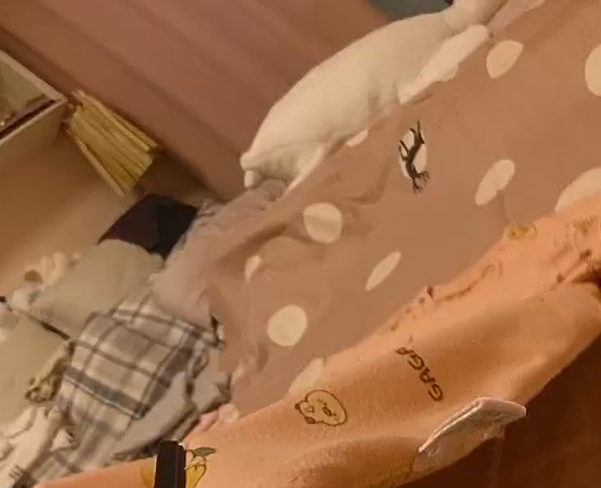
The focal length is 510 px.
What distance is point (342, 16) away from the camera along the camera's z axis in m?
1.40

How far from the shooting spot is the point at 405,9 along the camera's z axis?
130.5cm

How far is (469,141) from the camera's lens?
62.9 cm

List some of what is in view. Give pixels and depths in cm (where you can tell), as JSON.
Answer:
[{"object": "garment", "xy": [414, 387]}, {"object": "white label", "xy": [472, 424]}, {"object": "white goose plush", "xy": [390, 68], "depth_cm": 86.7}]

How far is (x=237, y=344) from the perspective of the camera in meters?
0.94

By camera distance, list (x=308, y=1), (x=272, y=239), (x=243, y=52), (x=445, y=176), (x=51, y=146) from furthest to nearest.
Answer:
(x=51, y=146) > (x=243, y=52) > (x=308, y=1) > (x=272, y=239) > (x=445, y=176)

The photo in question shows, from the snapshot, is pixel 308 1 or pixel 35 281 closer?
pixel 308 1

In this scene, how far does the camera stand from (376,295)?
25.20 inches

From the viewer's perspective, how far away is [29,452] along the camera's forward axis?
907 millimetres

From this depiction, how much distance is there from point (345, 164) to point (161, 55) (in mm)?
1161

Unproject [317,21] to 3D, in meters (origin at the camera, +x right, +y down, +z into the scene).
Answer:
(0.079, -0.672, 1.436)

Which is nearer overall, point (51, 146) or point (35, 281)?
point (35, 281)

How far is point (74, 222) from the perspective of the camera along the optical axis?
1825 mm

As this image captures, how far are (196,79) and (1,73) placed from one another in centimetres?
87.7

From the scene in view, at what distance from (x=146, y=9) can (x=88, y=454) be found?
1445 millimetres

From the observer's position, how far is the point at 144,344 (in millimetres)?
1186

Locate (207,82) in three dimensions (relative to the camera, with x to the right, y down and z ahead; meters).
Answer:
(-0.303, -0.577, 1.711)

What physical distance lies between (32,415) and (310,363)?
2.433 feet
